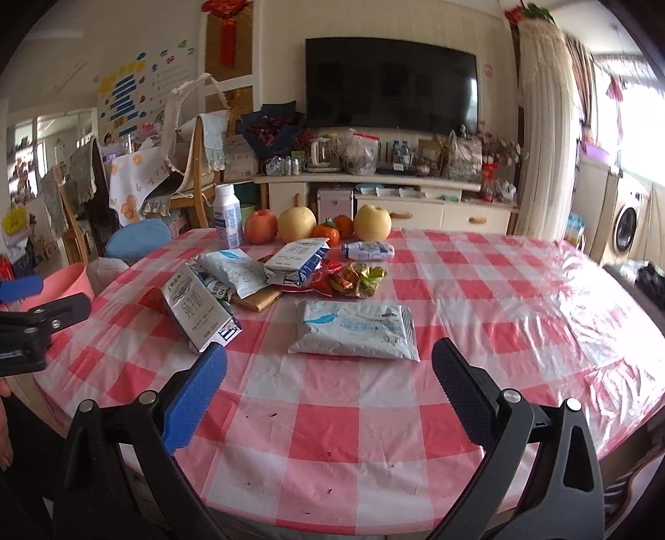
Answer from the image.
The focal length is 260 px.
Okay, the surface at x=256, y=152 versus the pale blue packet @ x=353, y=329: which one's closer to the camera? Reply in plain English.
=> The nearer one is the pale blue packet @ x=353, y=329.
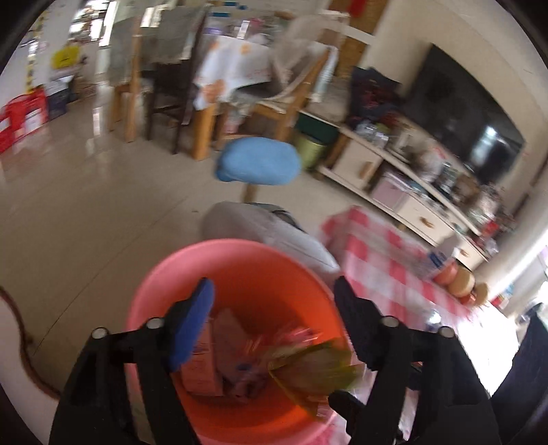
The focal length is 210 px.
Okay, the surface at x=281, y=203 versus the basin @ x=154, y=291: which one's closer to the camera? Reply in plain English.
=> The nearer one is the basin @ x=154, y=291.
